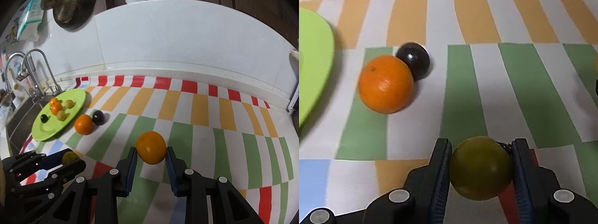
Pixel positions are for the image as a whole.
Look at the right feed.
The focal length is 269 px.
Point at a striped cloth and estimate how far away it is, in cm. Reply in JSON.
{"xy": [465, 26], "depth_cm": 27.3}
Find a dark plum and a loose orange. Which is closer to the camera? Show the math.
Dark plum: at (414, 59), depth ≈ 20.2 cm
Loose orange: at (385, 83), depth ≈ 17.2 cm
Compare the depths: 17.2 < 20.2
Answer: loose orange
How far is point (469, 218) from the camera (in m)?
0.143
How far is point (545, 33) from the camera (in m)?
0.280
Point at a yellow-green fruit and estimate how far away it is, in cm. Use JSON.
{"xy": [481, 167], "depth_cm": 10.2}
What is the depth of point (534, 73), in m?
0.235
